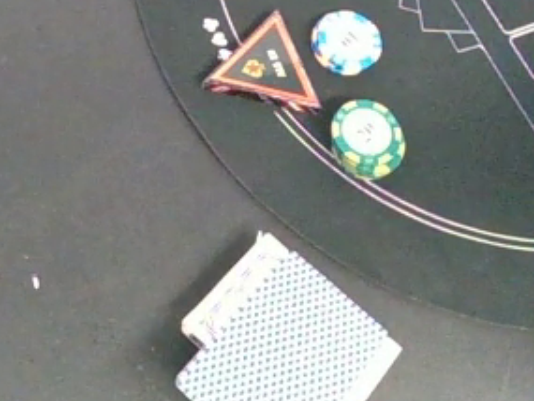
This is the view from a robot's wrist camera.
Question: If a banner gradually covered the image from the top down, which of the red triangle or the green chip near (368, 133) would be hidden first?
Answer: the red triangle

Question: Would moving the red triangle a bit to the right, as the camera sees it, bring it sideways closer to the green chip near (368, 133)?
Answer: yes

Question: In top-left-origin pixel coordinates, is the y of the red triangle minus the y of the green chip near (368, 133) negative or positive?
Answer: negative

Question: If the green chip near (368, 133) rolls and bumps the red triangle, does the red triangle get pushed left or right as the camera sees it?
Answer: left

